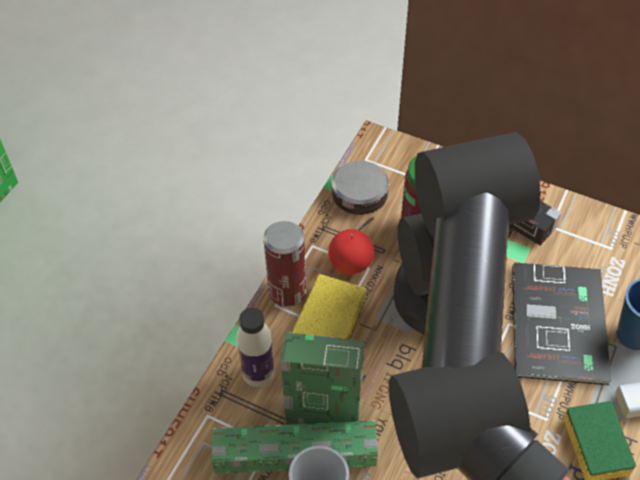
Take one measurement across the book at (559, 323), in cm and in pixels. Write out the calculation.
Real size: about 12.4 cm
Edges: (514, 325), (605, 322)
Size in the image = sqrt((605 - 514)^2 + (325 - 322)^2) = 91 px
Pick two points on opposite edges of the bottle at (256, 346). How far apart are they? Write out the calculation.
Real size: about 4.2 cm
Edges: (238, 349), (271, 345)
Size in the image = sqrt((271 - 238)^2 + (349 - 345)^2) = 33 px
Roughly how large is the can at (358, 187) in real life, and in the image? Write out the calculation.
Real size: about 8.3 cm
Edges: (332, 187), (388, 187)
Size in the image = 388 - 332 = 56 px
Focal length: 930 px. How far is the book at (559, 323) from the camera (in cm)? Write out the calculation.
Distance = focal length * real size / size in the image = 930 * 12.4 / 91 = 126.7 cm
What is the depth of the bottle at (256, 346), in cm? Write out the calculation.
Distance = focal length * real size / size in the image = 930 * 4.2 / 33 = 118.4 cm
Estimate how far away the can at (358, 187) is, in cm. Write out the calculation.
Distance = focal length * real size / size in the image = 930 * 8.3 / 56 = 137.8 cm
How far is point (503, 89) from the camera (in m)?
1.559
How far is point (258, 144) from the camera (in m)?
2.404
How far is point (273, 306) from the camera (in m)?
1.284
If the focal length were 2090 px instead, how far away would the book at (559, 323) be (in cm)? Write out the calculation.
Distance = focal length * real size / size in the image = 2090 * 12.4 / 91 = 284.8 cm
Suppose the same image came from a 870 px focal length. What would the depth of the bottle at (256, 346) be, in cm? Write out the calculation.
Distance = focal length * real size / size in the image = 870 * 4.2 / 33 = 110.7 cm
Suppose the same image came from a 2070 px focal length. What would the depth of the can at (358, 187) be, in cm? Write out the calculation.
Distance = focal length * real size / size in the image = 2070 * 8.3 / 56 = 306.8 cm
